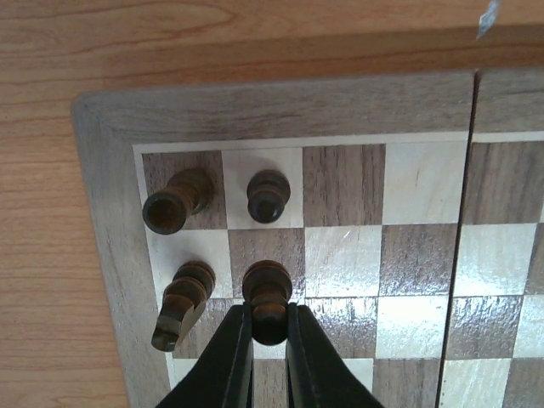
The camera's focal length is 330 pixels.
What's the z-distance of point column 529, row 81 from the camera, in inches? approx. 4.3 in
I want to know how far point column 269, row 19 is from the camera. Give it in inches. approx. 5.2 in
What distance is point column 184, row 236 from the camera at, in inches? approx. 5.2 in
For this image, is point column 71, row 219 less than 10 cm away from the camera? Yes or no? no
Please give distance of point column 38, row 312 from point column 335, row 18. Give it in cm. approx. 20.2 cm
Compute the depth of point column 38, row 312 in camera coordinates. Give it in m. approx. 0.174 m
